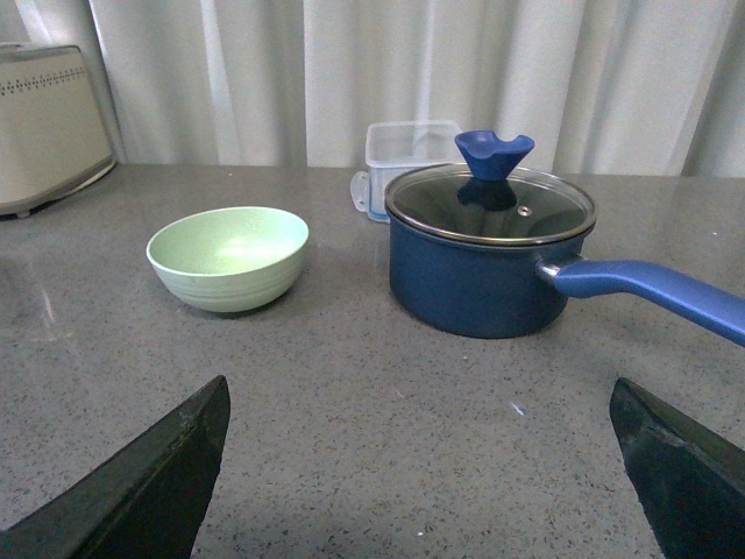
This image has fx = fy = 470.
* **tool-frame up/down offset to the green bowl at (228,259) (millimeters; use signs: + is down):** 132
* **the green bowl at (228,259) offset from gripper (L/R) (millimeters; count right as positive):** -148
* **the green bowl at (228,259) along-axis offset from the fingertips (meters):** 0.32
